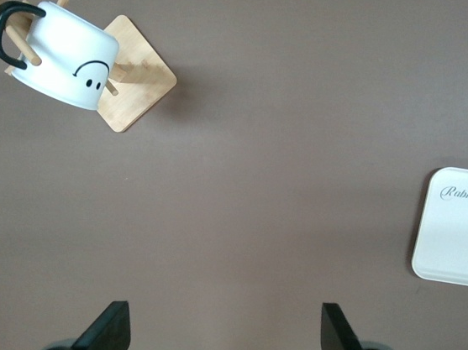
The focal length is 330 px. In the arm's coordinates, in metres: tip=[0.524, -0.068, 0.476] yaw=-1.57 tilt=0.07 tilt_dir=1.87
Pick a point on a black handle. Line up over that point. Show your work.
Black handle: at (7, 8)
Going straight down, the gripper lands at: (258, 202)
Gap right in the image ≈ -0.229 m
Gap up in the image ≈ 0.231 m
Image right, in the arm's axes = (cos(yaw), sin(yaw)) = (cos(-1.57), sin(-1.57)) = (0.001, -1.000)
Image up, in the arm's axes = (-sin(yaw), cos(yaw)) = (1.000, 0.001)
Move = gap right * image right + gap up * image up = -0.229 * (0.001, -1.000) + 0.231 * (1.000, 0.001) = (0.231, 0.229) m
New position = tip + move = (0.524, -0.068) + (0.231, 0.229) = (0.755, 0.161) m
Length of the move = sqrt(0.231^2 + 0.229^2) = 0.325 m
Lined up before moving (within 0.02 m)? 0.325 >= 0.02, so no
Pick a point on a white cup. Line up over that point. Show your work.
White cup: at (76, 51)
Going straight down, the gripper lands at: (258, 202)
Gap right in the image ≈ -0.181 m
Gap up in the image ≈ 0.200 m
Image right, in the arm's axes = (cos(yaw), sin(yaw)) = (cos(-1.57), sin(-1.57)) = (0.001, -1.000)
Image up, in the arm's axes = (-sin(yaw), cos(yaw)) = (1.000, 0.001)
Move = gap right * image right + gap up * image up = -0.181 * (0.001, -1.000) + 0.200 * (1.000, 0.001) = (0.200, 0.181) m
New position = tip + move = (0.524, -0.068) + (0.200, 0.181) = (0.724, 0.113) m
Length of the move = sqrt(0.200^2 + 0.181^2) = 0.270 m
Lined up before moving (within 0.02 m)? 0.270 >= 0.02, so no
